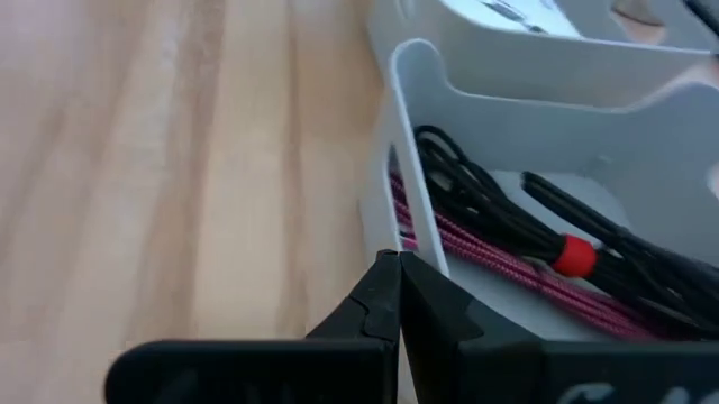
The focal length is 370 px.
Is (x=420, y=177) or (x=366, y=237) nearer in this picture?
(x=420, y=177)

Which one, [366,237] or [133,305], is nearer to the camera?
[133,305]

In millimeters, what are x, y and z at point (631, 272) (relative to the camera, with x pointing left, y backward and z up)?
(-131, -175, -34)

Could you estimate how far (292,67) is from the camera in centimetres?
23.6

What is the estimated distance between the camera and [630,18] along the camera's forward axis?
1.329 ft

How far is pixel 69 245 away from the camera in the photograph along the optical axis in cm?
15.0

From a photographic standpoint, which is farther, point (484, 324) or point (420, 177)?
point (420, 177)

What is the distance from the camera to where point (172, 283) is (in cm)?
15.2

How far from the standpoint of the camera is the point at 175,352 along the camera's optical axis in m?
0.04

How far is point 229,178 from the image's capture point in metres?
0.18

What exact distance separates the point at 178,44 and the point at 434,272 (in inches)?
8.61

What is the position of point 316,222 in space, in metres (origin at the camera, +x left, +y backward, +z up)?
(0.022, -0.183, -0.010)

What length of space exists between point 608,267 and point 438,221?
0.08m

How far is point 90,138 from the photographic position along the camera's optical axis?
17.7 cm

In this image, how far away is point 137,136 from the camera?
184 millimetres

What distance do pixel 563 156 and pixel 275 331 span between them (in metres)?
0.19

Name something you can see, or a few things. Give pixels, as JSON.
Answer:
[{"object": "coiled red-and-black cable", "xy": [530, 238]}]
